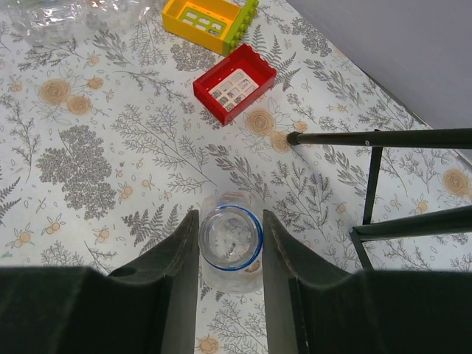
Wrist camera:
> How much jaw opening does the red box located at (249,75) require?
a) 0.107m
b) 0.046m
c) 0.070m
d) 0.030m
c)
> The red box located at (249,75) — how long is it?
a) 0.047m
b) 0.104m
b)
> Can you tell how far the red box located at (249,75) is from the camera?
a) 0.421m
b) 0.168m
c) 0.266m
a)
